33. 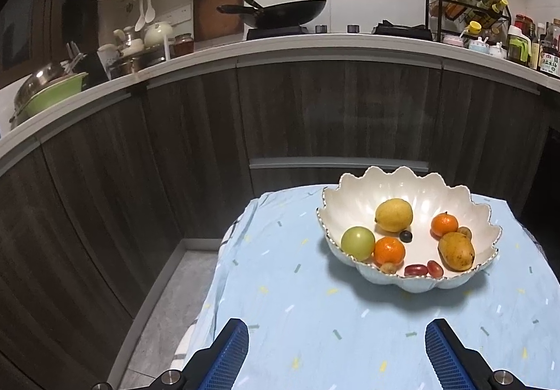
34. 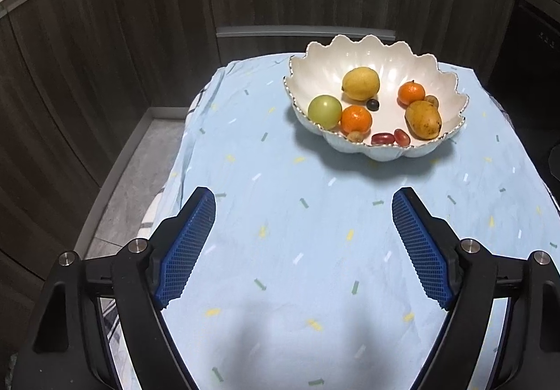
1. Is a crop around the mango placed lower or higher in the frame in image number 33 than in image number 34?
lower
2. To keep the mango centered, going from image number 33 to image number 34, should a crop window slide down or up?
up
